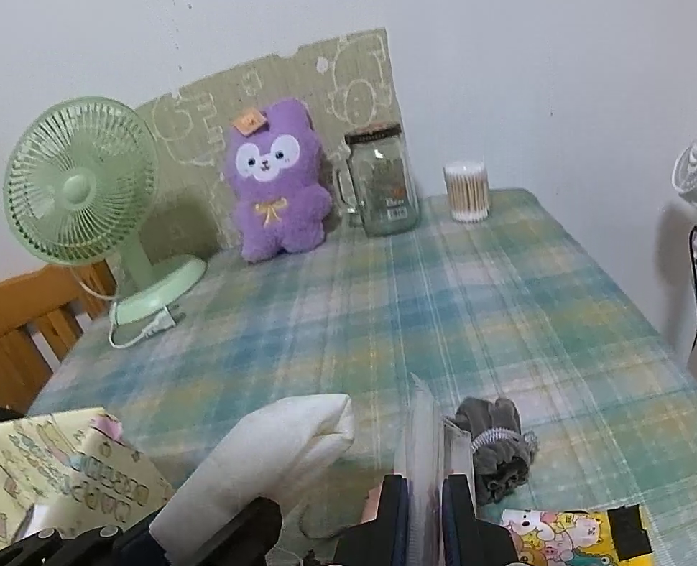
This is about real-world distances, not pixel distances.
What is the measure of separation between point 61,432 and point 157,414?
141 millimetres

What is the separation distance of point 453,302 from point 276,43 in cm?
45.9

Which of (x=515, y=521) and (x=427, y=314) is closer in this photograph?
(x=515, y=521)

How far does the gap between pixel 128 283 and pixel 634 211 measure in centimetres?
83.9

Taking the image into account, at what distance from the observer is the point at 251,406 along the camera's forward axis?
1.113ft

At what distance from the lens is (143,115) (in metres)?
0.615

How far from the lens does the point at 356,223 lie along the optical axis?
64.6cm

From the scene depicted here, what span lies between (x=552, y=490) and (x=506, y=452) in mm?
44

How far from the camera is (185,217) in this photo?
2.281ft

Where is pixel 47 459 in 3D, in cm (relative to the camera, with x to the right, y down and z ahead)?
(-21.9, 10.6, 24.2)

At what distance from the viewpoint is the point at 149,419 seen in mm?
364

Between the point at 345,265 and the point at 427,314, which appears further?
the point at 345,265

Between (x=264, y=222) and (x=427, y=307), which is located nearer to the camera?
(x=427, y=307)

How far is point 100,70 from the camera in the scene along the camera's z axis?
0.575 meters

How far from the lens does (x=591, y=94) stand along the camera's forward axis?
1.854 ft

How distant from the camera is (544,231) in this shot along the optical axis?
481 mm

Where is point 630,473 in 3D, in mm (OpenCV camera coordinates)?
(154, 100, 190)
